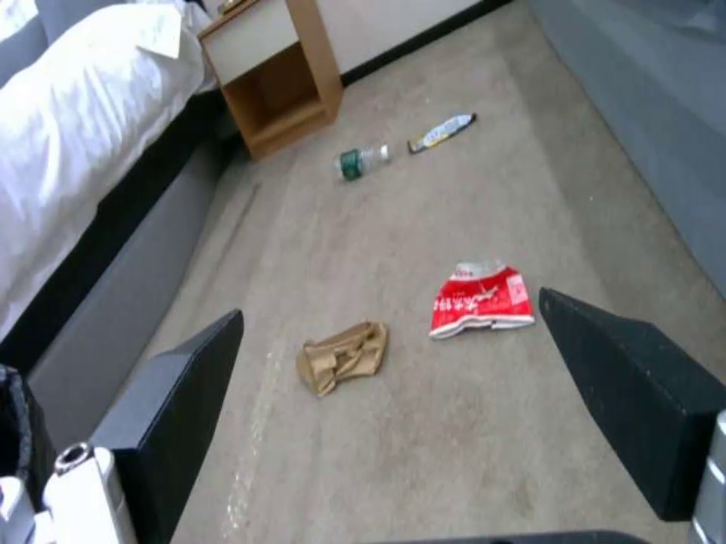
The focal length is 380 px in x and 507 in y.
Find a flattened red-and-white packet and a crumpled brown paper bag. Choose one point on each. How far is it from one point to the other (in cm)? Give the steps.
Flattened red-and-white packet: at (478, 300), depth: about 62.5 cm
Crumpled brown paper bag: at (344, 357), depth: about 66.5 cm
Offset across the image: about 23.8 cm
Depth offset = 66.5 - 62.5 = 4.0 cm
Total distance = sqrt(offset across the image^2 + depth offset^2) = sqrt(23.8^2 + 4.0^2) = 24.1 cm
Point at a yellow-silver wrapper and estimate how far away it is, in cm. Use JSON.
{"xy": [442, 131], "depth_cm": 106.9}
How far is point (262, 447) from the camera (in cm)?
65.4
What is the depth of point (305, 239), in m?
1.048
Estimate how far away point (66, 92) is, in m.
0.958
